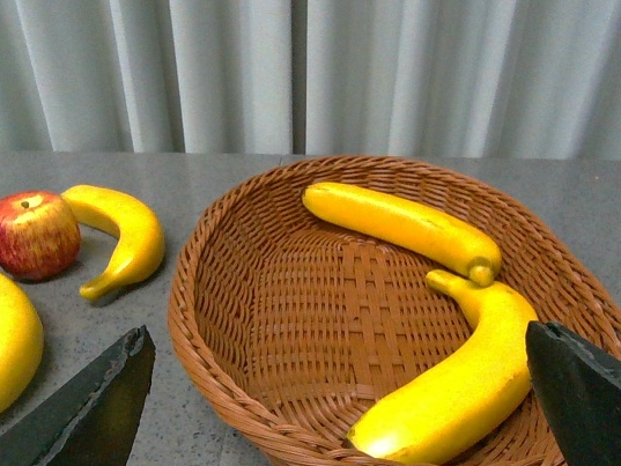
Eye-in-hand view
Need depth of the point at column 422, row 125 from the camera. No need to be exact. 656mm.
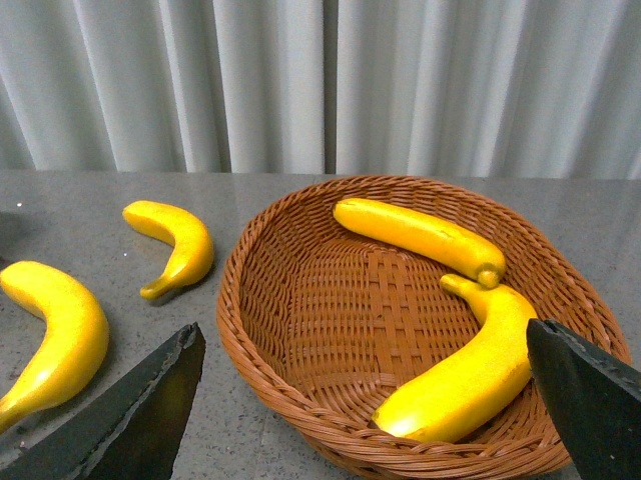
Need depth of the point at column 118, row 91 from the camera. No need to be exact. 607mm.
